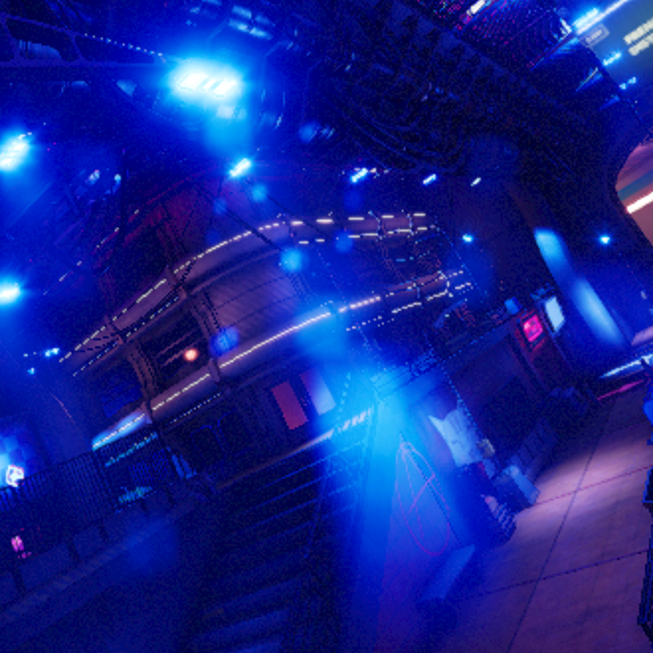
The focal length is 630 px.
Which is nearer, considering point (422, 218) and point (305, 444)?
point (305, 444)

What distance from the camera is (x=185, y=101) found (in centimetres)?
940

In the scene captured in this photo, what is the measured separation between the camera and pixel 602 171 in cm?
4221

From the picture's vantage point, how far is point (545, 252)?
39.6m

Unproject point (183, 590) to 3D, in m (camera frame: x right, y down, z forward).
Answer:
(-4.03, 7.05, 18.54)

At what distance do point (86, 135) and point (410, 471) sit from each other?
12300mm

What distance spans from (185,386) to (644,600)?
21927mm

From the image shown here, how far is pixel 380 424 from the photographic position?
17.6m

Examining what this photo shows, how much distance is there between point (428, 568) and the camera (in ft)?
54.0

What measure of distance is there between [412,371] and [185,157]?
42.5 ft

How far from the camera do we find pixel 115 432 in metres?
31.5

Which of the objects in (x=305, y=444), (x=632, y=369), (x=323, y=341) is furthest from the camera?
(x=632, y=369)

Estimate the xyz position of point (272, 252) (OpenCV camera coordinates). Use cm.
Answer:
(-254, -349, 2846)

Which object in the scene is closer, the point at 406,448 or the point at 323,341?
the point at 406,448

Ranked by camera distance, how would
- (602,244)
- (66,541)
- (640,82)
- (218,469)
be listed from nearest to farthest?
(66,541), (218,469), (640,82), (602,244)

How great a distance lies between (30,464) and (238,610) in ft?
34.3

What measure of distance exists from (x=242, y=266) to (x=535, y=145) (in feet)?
51.0

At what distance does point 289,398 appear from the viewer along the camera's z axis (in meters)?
28.5

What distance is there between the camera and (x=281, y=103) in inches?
456

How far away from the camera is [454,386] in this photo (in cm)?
2126

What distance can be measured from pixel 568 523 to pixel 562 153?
24389mm

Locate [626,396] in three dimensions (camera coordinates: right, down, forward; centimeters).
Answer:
(1194, 254, 2753)

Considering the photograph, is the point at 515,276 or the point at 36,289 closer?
the point at 36,289
